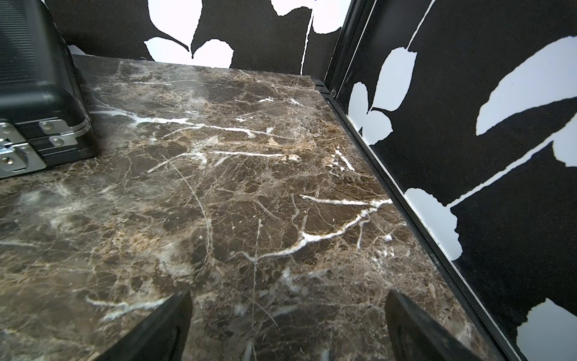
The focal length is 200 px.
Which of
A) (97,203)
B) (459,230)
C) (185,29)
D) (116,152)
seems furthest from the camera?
(185,29)

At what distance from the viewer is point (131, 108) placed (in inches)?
9.79

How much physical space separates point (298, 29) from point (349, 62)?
120 mm

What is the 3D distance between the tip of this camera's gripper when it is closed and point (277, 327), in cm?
6.6

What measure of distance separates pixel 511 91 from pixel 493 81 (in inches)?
0.82

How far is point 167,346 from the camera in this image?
3.15 inches

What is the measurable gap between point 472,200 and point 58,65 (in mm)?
430

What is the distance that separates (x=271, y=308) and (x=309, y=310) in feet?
0.094

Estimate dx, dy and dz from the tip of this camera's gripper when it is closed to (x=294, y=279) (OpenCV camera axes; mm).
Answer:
(7, 22, 71)

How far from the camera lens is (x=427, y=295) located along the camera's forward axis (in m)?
0.181

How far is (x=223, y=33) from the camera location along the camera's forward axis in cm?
32.9

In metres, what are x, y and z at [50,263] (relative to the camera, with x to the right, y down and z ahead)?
(-0.163, 0.051, 0.139)

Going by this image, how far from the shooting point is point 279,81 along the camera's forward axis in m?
0.375

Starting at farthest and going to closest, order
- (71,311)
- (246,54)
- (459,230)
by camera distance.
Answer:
1. (246,54)
2. (459,230)
3. (71,311)

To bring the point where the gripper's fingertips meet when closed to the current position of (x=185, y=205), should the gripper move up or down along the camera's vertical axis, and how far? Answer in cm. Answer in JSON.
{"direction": "up", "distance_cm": 3.2}

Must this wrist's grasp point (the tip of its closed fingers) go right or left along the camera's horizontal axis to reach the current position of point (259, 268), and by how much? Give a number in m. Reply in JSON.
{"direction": "left", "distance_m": 0.022}

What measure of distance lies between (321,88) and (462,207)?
11.92 inches

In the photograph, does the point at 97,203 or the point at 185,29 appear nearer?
the point at 97,203

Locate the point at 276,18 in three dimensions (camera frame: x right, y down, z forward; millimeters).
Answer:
(-15, -254, 333)

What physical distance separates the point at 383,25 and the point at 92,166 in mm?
439

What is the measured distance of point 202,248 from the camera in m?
0.166

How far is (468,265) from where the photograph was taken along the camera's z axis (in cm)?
24.9

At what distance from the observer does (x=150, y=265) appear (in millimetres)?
151

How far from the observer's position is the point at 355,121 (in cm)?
41.8

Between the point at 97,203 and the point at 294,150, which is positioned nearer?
the point at 97,203

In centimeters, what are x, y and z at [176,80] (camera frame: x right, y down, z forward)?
(-16.6, -14.6, 30.7)
